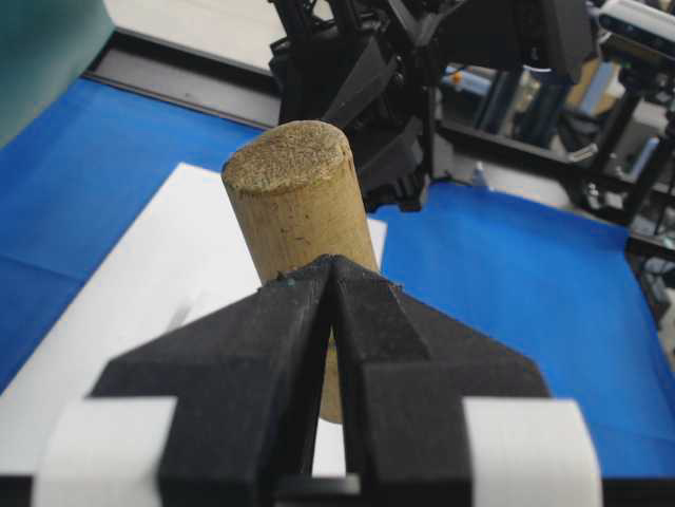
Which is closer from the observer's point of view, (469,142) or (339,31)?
(339,31)

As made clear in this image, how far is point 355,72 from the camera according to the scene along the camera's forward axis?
318 millimetres

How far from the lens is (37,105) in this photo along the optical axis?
697 millimetres

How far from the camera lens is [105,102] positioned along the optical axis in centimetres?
76.2

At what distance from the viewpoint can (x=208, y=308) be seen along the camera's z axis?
1.672 feet

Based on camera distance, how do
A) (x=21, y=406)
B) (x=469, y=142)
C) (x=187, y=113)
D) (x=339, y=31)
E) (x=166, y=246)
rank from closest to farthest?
1. (x=21, y=406)
2. (x=339, y=31)
3. (x=166, y=246)
4. (x=187, y=113)
5. (x=469, y=142)

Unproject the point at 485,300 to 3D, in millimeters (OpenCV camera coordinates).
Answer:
(34, 11, 144)

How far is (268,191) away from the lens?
0.202 m

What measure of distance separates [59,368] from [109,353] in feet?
0.053

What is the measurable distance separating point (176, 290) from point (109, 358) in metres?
0.033

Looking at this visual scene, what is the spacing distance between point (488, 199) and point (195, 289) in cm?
67.7

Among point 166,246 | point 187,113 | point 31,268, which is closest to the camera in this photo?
point 31,268

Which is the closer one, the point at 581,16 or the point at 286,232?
the point at 286,232

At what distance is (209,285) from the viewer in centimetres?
55.2

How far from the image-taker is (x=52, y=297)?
502 mm

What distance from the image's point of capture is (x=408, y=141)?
0.362m

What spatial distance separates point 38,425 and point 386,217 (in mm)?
632

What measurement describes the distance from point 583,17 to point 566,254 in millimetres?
413

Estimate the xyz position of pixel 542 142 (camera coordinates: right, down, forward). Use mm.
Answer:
(594, -294, 1841)

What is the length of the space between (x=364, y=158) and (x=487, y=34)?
0.105 metres

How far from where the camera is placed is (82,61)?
2.622 ft

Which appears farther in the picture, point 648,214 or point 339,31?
point 648,214

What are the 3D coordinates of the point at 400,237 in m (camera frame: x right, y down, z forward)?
(0.076, -0.013, 0.687)
